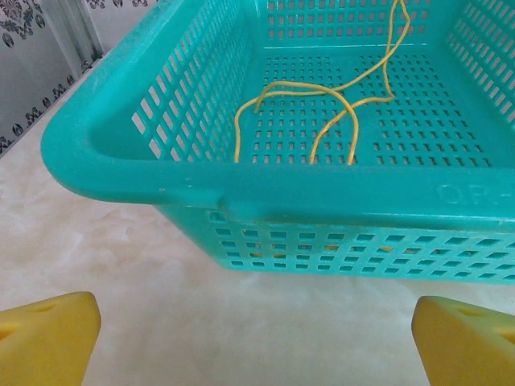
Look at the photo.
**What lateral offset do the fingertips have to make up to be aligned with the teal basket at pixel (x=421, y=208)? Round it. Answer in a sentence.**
For the fingers to line up with the teal basket at pixel (x=421, y=208), the hand should shift 4 centimetres to the right.

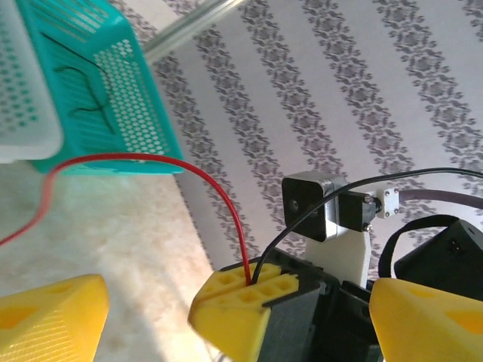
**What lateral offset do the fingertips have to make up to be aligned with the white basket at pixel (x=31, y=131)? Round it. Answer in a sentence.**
For the fingers to line up with the white basket at pixel (x=31, y=131), the hand should shift 22 centimetres to the left.

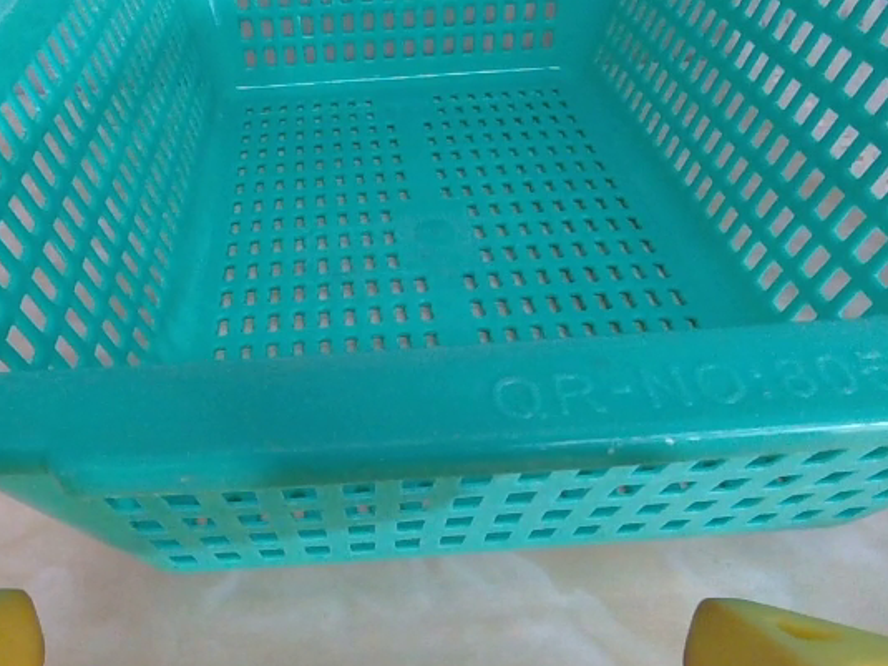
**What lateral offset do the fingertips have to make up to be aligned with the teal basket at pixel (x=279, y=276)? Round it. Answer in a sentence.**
For the fingers to line up with the teal basket at pixel (x=279, y=276), the hand should shift 3 centimetres to the left.

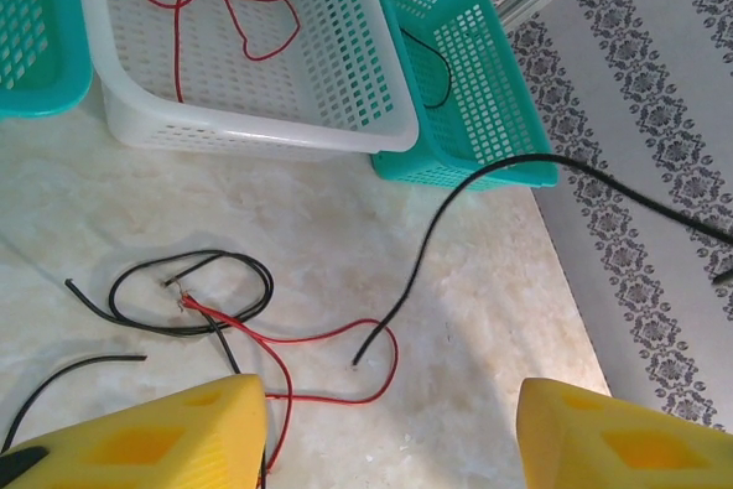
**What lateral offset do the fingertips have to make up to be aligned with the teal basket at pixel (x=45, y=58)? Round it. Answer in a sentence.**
For the fingers to line up with the teal basket at pixel (x=45, y=58), the hand should shift 18 centimetres to the left.

